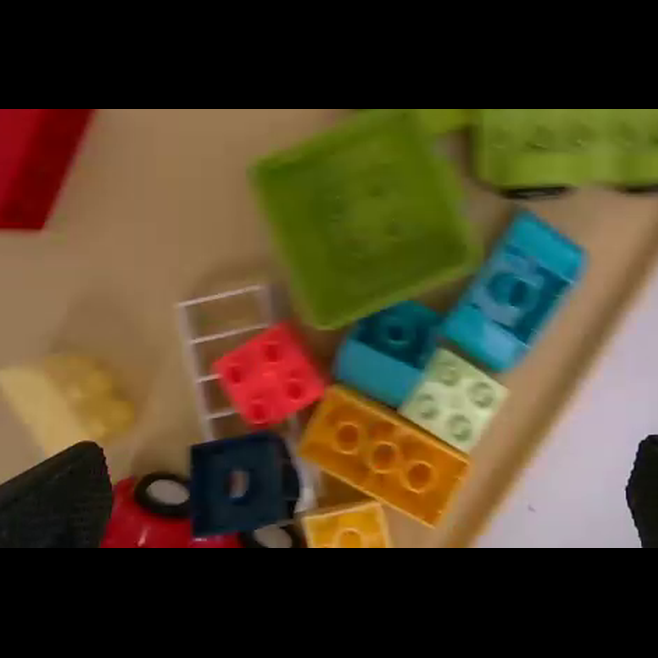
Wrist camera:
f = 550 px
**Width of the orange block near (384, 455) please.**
0.036 meters

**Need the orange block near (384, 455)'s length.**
0.064 meters

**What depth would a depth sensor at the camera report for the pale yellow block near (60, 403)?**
0.215 meters

